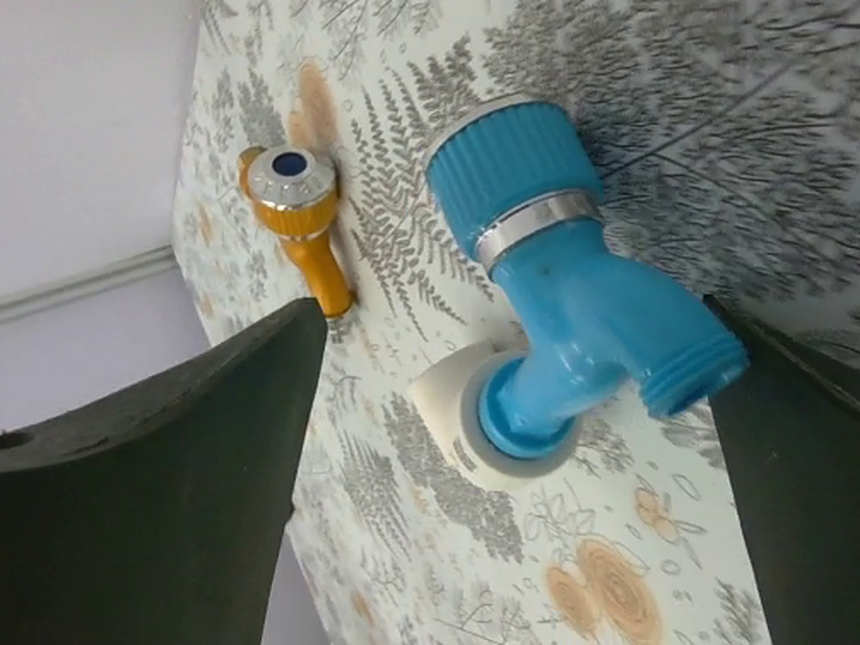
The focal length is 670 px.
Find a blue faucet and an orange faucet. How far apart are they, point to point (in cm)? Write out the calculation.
Blue faucet: at (515, 183), depth ≈ 14.2 cm
Orange faucet: at (291, 187), depth ≈ 29.3 cm
Difference across the image ≈ 10.0 cm
Depth difference = 29.3 - 14.2 = 15.1 cm
Straight-line distance = sqrt(difference across the image^2 + depth difference^2) = sqrt(10.0^2 + 15.1^2) = 18.1 cm
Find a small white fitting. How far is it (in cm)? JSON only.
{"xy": [459, 423], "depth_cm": 18.6}
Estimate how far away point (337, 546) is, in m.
0.63
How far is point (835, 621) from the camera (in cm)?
8.9
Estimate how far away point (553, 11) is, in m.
0.16
